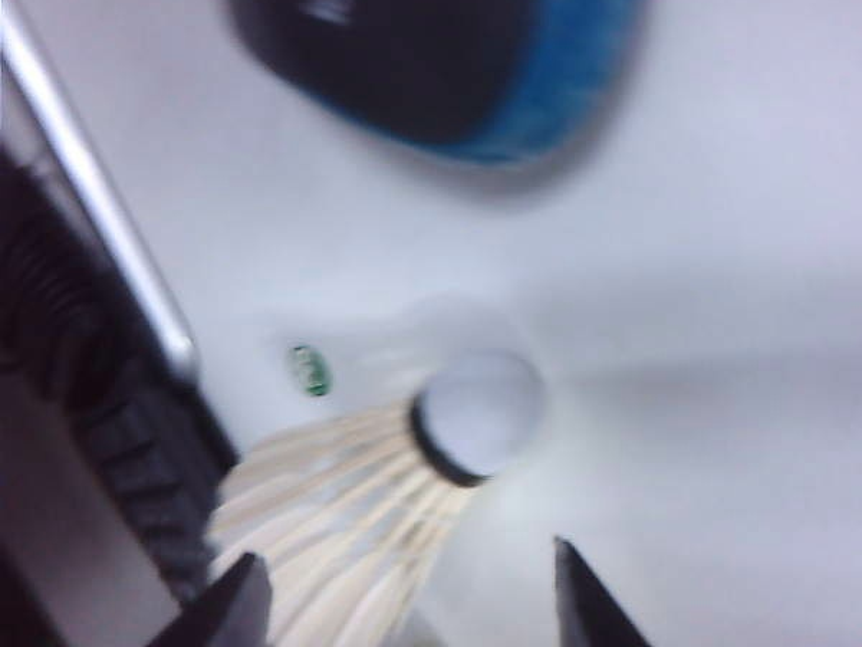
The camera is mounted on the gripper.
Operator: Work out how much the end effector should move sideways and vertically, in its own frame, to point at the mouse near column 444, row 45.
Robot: 0.006 m right, 0.068 m up
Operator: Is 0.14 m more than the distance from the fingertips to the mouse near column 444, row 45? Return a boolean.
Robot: true
